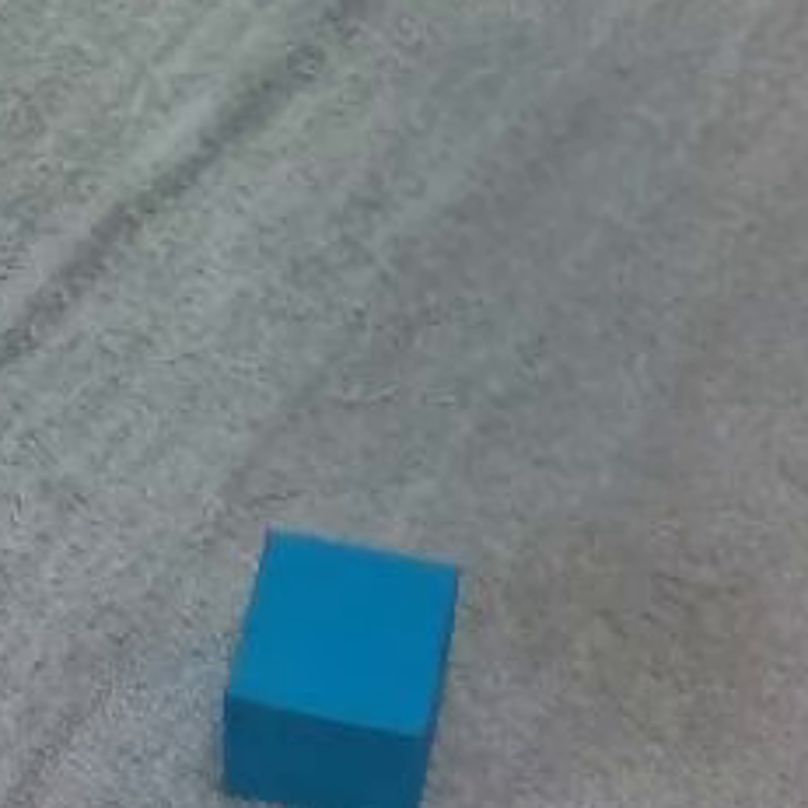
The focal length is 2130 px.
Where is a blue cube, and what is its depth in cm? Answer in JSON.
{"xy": [341, 676], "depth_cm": 31.1}
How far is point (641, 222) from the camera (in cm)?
40.2
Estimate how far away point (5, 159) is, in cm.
40.3
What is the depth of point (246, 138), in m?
0.411
